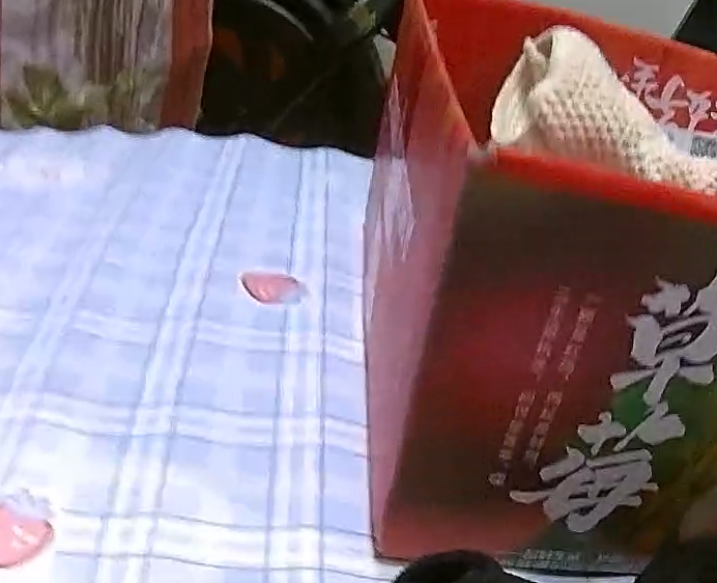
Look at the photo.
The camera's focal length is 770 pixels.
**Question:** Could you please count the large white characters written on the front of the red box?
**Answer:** Two

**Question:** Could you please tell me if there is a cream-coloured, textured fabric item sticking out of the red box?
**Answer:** Yes, there is

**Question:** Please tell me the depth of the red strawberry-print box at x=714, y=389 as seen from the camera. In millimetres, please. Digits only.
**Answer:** 179

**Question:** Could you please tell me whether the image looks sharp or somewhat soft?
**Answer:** Somewhat soft and blurry

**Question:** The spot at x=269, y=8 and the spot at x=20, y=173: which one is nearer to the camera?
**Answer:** spot at x=20, y=173

